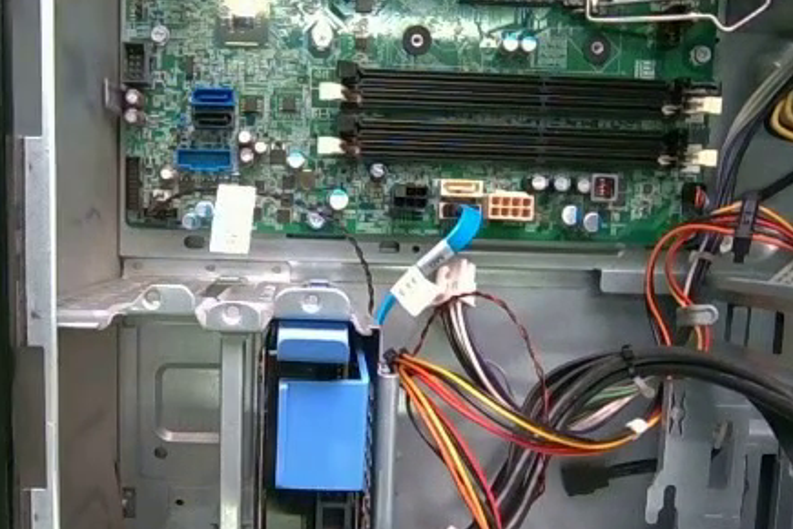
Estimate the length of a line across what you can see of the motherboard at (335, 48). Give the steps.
Physical size ≈ 24.2 cm
Edge pixels: (123, 47), (716, 51)
Apparent size = √((716 - 123)² + (51 - 47)²) = 593 px
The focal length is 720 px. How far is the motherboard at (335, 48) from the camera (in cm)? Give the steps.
Distance from the camera = focal length × physical size / apparent size = 720 × 24.2 / 593 = 29.4 cm
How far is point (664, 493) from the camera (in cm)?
27.8
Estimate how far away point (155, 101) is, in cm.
29.4
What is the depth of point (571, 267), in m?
0.316
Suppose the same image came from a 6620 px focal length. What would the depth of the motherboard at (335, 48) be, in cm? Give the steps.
Distance from the camera = focal length × physical size / apparent size = 6620 × 24.2 / 593 = 270.2 cm
